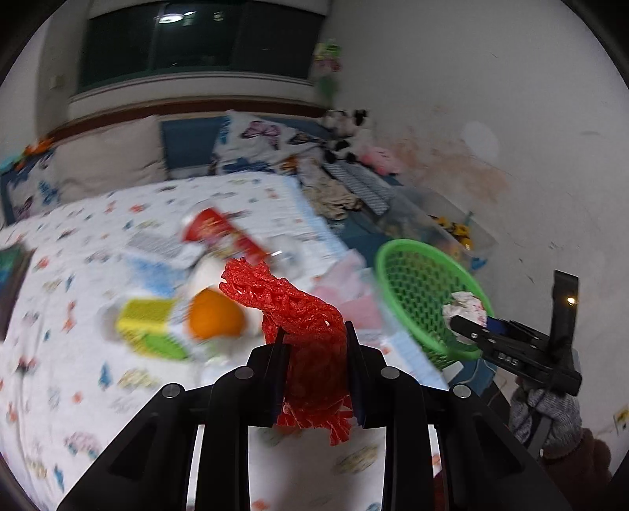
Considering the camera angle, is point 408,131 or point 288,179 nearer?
point 288,179

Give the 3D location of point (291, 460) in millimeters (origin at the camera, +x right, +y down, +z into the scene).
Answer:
(-20, 174, 167)

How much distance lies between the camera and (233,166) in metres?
1.059

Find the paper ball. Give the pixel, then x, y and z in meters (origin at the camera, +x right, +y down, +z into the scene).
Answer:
[466,309], at (0.176, 0.048, 0.237)

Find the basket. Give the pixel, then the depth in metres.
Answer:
(417, 287), 0.527 metres

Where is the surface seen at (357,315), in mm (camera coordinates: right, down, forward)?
(48, 52, 262)

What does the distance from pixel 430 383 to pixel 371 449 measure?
0.374 ft

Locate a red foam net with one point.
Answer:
[293,305]

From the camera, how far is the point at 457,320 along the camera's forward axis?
236mm

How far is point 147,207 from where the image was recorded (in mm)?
396

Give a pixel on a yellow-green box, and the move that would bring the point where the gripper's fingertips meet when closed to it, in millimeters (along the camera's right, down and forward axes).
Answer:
[151, 326], offset (-138, 16, 38)

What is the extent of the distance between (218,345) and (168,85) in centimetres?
195.9

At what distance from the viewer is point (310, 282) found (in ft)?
1.122

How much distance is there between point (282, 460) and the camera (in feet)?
0.544

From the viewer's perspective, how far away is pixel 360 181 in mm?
1170

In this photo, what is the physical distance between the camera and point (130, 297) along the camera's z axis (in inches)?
9.78

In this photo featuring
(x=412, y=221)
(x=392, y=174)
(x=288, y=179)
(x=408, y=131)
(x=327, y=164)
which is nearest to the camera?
(x=288, y=179)

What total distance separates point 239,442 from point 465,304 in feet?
0.895

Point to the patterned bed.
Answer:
[59,354]

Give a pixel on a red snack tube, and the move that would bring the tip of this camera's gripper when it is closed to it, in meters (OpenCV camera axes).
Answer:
[224,234], offset (-0.107, -0.075, 0.145)

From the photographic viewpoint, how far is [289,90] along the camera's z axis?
1.625 m

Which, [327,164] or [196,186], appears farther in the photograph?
[327,164]

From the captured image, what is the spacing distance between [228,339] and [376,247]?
890mm
